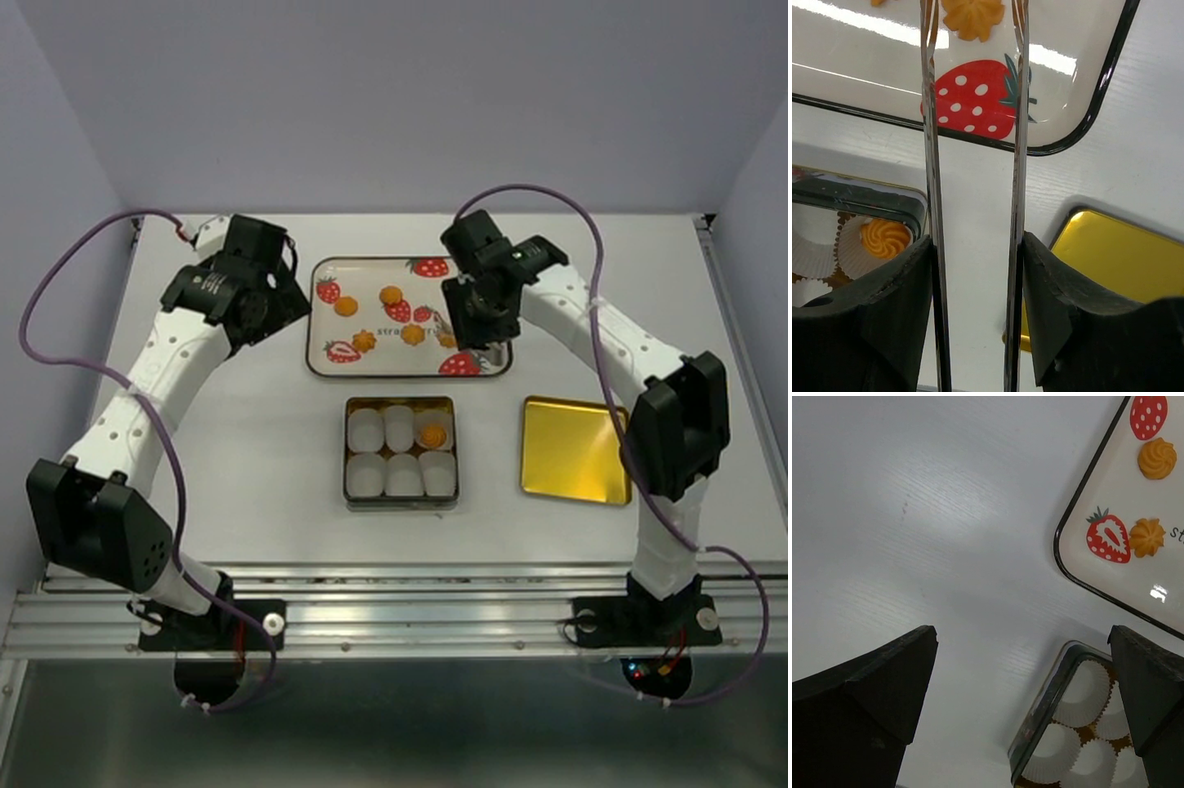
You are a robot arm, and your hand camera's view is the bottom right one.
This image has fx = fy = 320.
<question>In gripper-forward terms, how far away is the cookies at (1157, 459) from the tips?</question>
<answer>237 mm.</answer>
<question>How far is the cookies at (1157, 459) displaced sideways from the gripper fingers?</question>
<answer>Right: 134 mm.</answer>
